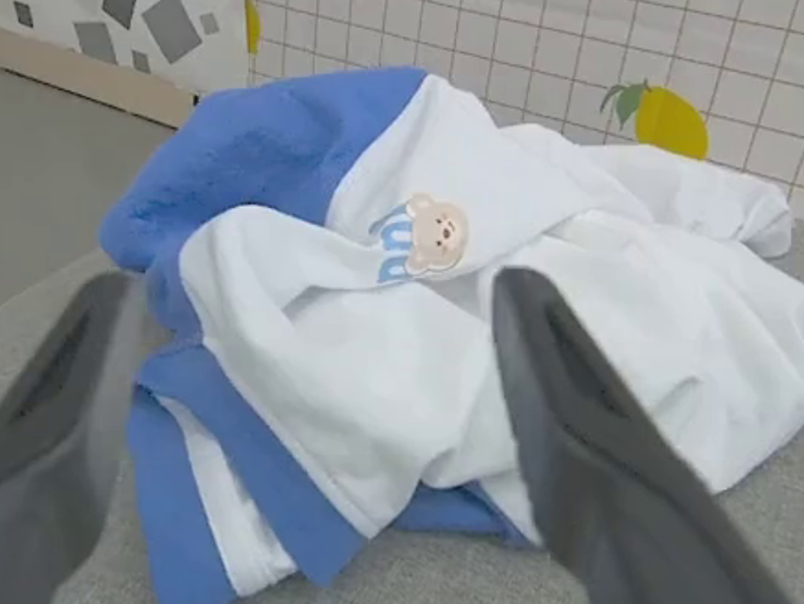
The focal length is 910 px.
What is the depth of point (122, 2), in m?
1.387
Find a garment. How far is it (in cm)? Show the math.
Location: (322, 220)
Edge pixels: (403, 69), (518, 538)
Span in pixels = √((518 − 403)² + (538 − 69)²) = 483 px
Physical span ≈ 16.7 cm
Depth = focal length × physical span / span in pixels = 910 × 16.7 / 483 = 31.5 cm
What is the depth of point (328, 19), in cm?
118.6
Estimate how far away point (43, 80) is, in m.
1.589
